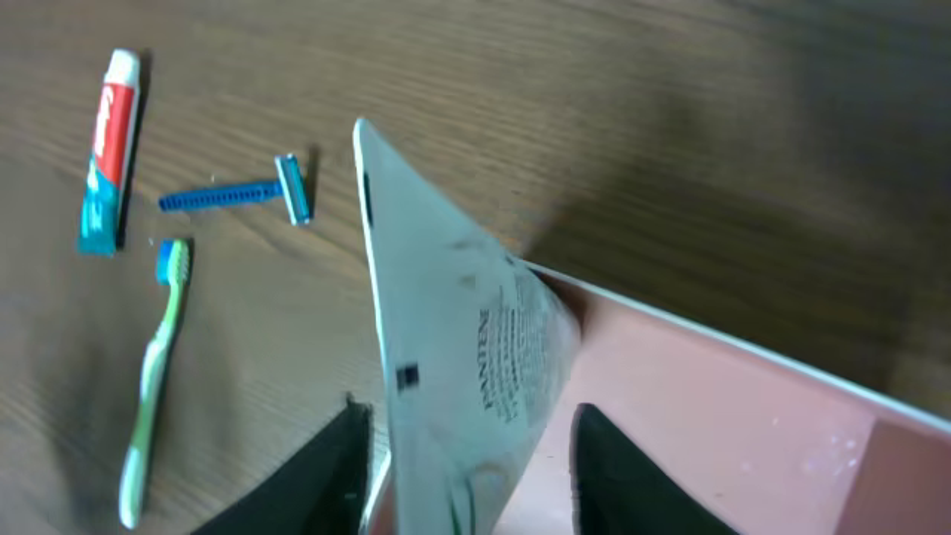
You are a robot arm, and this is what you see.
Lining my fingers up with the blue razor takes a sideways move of 15 cm left.
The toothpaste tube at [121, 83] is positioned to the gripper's left.
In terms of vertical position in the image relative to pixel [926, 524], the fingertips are further up.
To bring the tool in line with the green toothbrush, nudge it left.
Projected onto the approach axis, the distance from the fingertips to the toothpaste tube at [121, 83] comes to 29 cm.
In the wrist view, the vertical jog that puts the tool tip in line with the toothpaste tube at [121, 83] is 5 cm up.
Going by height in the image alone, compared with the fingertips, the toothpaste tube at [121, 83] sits higher.
